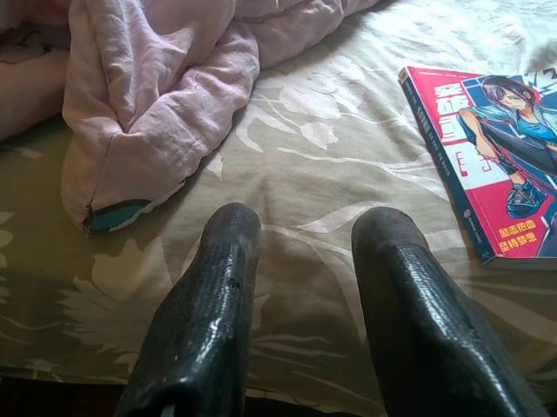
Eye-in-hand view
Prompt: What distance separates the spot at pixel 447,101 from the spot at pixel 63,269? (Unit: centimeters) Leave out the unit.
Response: 31.1

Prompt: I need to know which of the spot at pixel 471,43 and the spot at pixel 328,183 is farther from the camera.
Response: spot at pixel 471,43

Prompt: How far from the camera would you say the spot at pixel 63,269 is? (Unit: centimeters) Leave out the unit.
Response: 21.1

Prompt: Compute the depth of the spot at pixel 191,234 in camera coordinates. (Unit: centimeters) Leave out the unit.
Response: 21.4

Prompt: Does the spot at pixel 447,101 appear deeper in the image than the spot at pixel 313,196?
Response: yes

